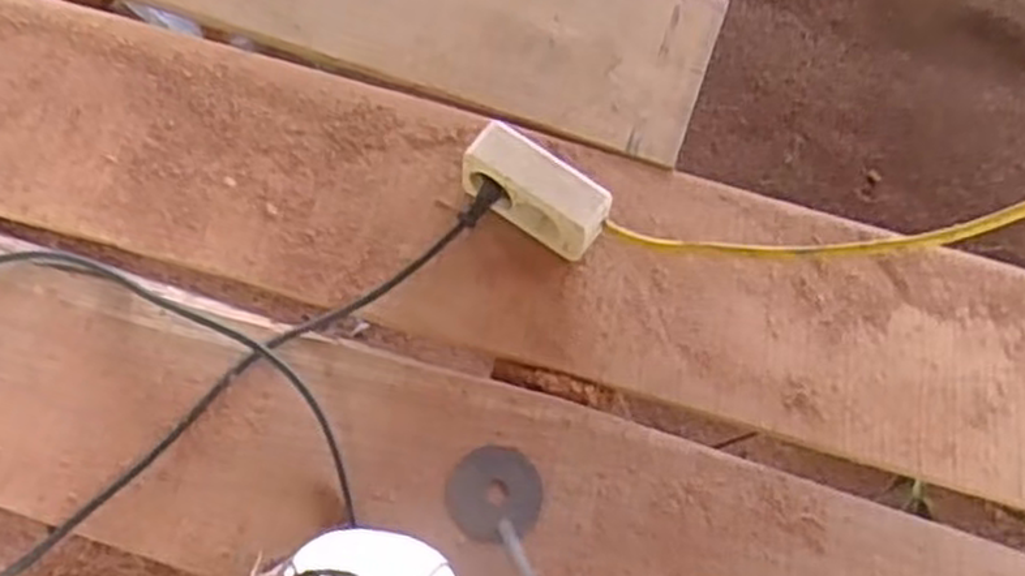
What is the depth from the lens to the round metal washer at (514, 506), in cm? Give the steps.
Opposite edges: (445, 494), (544, 494)
Real span across the view: about 6.5 cm
Span in pixels = 544 - 445 = 99 px
Focal length: about 940 px
Distance from the camera = focal length * real span / span in pixels = 940 * 6.5 / 99 = 61.7 cm
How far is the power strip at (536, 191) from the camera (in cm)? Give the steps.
Opposite edges: (468, 145), (600, 233)
Real span across the view: about 11.6 cm
Span in pixels = sqrt((600 - 468)^2 + (233 - 145)^2) = 159 px
Distance from the camera = focal length * real span / span in pixels = 940 * 11.6 / 159 = 68.6 cm
